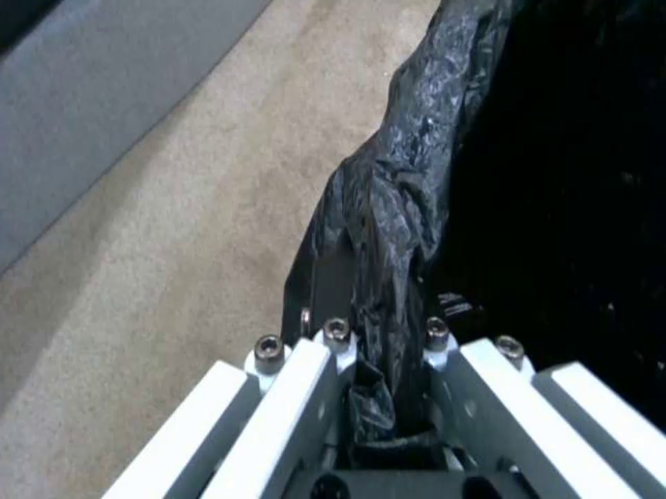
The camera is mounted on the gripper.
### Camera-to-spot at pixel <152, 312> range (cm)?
43.4cm

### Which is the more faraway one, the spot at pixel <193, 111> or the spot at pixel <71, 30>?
the spot at pixel <193, 111>

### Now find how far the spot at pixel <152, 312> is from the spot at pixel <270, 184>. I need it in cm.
21.6cm

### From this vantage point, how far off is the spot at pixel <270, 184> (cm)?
53.4cm

